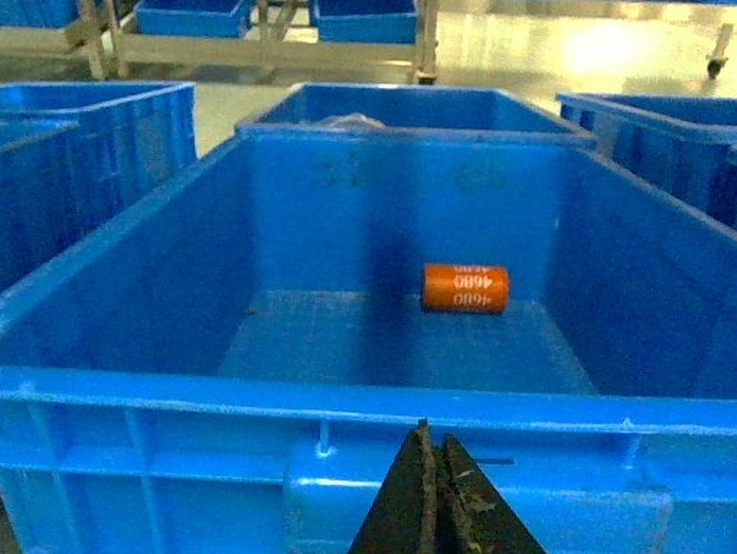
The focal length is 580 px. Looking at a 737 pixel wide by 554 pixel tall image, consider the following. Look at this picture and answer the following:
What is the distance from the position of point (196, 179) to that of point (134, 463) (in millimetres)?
253

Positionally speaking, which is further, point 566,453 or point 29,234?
point 29,234

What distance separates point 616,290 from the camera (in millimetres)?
414

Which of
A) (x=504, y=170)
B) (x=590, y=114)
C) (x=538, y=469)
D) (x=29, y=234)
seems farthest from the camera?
(x=590, y=114)

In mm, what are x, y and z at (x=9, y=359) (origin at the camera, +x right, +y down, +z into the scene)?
(-114, 26, 180)

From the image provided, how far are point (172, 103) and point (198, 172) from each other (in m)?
0.55

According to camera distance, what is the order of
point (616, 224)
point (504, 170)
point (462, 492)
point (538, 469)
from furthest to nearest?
1. point (504, 170)
2. point (616, 224)
3. point (538, 469)
4. point (462, 492)

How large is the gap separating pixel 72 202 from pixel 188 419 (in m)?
0.49

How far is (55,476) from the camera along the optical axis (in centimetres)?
16.0

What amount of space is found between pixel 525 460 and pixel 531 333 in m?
0.39

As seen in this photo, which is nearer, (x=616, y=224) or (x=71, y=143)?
(x=616, y=224)

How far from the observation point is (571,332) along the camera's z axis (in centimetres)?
49.9

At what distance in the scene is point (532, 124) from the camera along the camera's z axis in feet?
2.40

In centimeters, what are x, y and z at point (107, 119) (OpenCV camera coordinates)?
(-30.0, -18.1, 66.7)

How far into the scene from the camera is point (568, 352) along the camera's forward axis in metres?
0.50

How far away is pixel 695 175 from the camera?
23.14 inches

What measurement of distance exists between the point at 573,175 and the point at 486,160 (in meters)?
0.08

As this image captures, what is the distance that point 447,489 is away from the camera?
83 millimetres

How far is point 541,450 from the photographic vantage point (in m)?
0.15

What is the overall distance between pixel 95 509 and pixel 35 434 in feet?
0.10

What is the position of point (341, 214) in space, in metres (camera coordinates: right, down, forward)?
(-0.026, -0.059, 0.557)

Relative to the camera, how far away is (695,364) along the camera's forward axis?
12.13 inches

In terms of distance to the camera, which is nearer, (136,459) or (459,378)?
(136,459)
